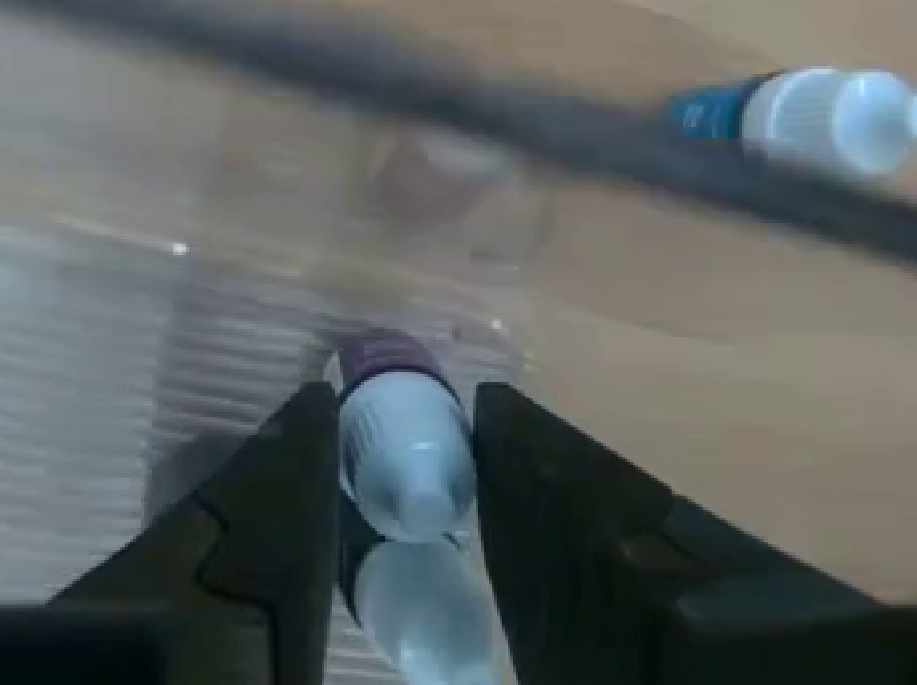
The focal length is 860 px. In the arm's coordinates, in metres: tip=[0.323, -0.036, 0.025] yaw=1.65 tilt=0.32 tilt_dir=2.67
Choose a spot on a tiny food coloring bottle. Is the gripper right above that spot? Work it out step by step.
Tiny food coloring bottle: at (405, 444)
Where the gripper would land: (425, 423)
Offset right in the picture ~ -0.005 m
Offset up in the picture ~ -0.001 m
Picture right, in the arm's axes = (cos(yaw), sin(yaw)) = (cos(1.65), sin(1.65)) = (-0.079, 0.997)
Picture up, in the arm's axes = (-sin(yaw), cos(yaw)) = (-0.997, -0.079)
Move = offset right * picture right + offset up * picture up = -0.005 * (-0.079, 0.997) + (-0.001) * (-0.997, -0.079) = (0.001, -0.005) m
Target = tip + move = (0.323, -0.036) + (0.001, -0.005) = (0.324, -0.041) m
Length of the move = sqrt(0.001**2 + (-0.005)**2) = 0.005 m
Lined up (within 0.02 m)? 0.005 < 0.02, so yes
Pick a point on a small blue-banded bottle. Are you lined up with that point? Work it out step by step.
Small blue-banded bottle: at (812, 112)
Where the gripper would land: (425, 423)
Offset right in the picture ~ 0.062 m
Offset up in the picture ~ 0.041 m
Picture right, in the arm's axes = (cos(yaw), sin(yaw)) = (cos(1.65), sin(1.65)) = (-0.079, 0.997)
Picture up, in the arm's axes = (-sin(yaw), cos(yaw)) = (-0.997, -0.079)
Move = offset right * picture right + offset up * picture up = 0.062 * (-0.079, 0.997) + 0.041 * (-0.997, -0.079) = (-0.046, 0.059) m
Target = tip + move = (0.323, -0.036) + (-0.046, 0.059) = (0.277, 0.023) m
Length of the move = sqrt((-0.046)**2 + 0.059**2) = 0.075 m
Lined up (within 0.02 m)? 0.075 >= 0.02, so no
